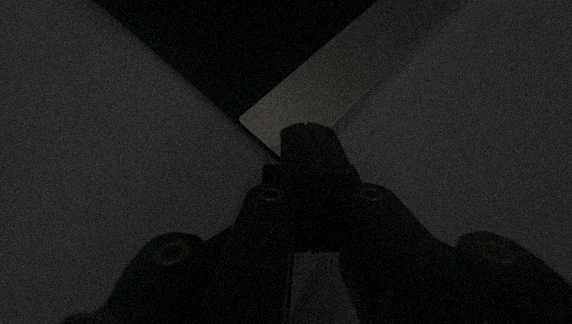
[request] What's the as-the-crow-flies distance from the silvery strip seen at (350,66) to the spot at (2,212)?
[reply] 14.6 cm.
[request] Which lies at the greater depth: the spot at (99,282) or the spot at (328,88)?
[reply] The spot at (328,88).
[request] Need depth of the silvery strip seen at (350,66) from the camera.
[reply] 13.3 cm.
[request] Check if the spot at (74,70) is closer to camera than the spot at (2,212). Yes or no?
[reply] No.
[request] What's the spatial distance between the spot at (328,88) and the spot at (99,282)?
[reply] 11.1 cm.
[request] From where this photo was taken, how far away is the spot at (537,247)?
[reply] 10.0 cm.
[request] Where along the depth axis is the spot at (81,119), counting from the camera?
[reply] 12.0 cm.
